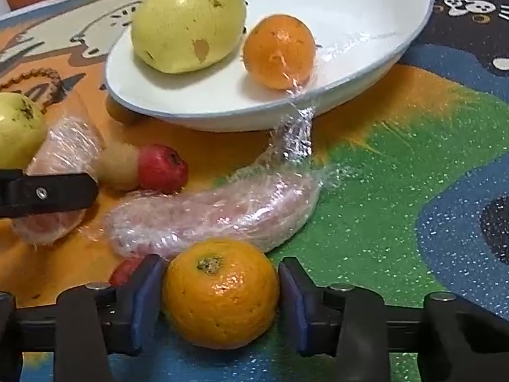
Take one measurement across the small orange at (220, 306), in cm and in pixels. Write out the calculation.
Real size ≈ 3.3 cm
Endpoints: (220, 239), (220, 349)
Size in the image = 349 − 239 = 110 px
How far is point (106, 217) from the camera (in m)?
0.223
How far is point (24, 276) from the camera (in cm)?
22.6
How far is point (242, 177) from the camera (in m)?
0.205
